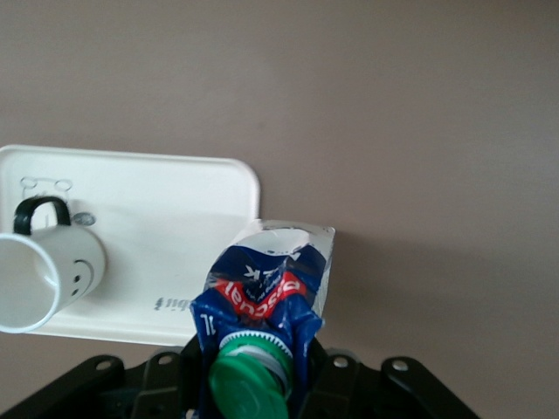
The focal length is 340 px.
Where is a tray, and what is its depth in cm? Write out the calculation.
Position in the image: (163, 214)
Opposite edges: (118, 340), (131, 153)
Size in the image = sqrt((131 - 118)^2 + (340 - 153)^2) = 187 px
True size: about 22.3 cm
Distance = focal length * true size / size in the image = 340 * 22.3 / 187 = 40.5 cm
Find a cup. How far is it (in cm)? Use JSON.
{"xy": [51, 266], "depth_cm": 30.8}
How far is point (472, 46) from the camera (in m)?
0.346
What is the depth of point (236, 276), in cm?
14.1
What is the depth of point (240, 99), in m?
0.363
